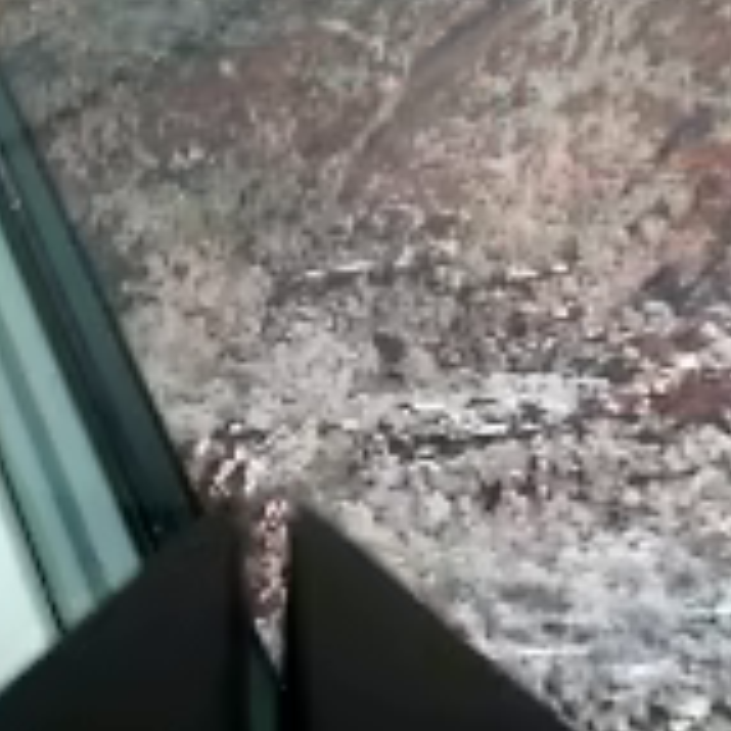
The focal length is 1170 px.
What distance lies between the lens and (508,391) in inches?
17.59

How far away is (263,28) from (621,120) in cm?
18.2

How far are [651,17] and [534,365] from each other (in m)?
0.171

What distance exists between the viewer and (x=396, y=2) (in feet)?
1.822

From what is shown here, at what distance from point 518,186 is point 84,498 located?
0.722ft

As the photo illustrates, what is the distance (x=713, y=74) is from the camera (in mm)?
494

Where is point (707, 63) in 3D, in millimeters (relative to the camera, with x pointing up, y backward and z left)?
(123, -497, -139)

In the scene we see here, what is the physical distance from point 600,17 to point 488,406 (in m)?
0.190

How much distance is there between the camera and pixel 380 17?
55.3 cm

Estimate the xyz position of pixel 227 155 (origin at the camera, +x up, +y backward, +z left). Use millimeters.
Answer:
(97, -538, 64)

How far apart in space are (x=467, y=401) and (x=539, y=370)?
2.9 centimetres

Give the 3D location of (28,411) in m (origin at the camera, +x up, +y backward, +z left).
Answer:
(-0.020, -0.499, 0.147)

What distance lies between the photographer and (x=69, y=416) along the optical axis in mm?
493

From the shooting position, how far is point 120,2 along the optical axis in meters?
0.602

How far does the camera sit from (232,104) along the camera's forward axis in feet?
1.810

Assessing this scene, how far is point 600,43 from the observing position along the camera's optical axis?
516mm

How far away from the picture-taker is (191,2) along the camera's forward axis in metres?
0.589

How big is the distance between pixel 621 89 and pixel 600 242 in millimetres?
76
